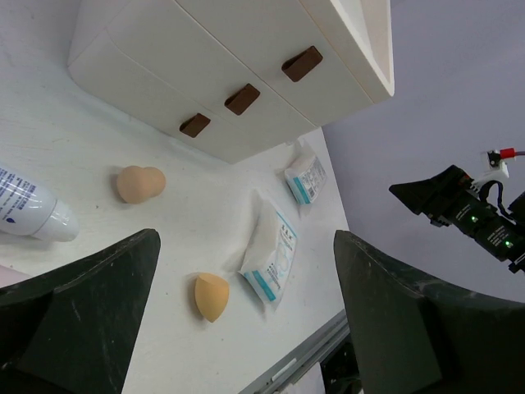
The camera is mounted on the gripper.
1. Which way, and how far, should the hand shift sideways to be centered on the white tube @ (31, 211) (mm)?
In the left-right direction, the white tube @ (31, 211) is displaced from the claw by 160 millimetres left.
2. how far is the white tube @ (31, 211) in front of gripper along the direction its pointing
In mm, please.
Moving straight along its axis, the tool tip reaches the level of the white tube @ (31, 211) after 59 millimetres.
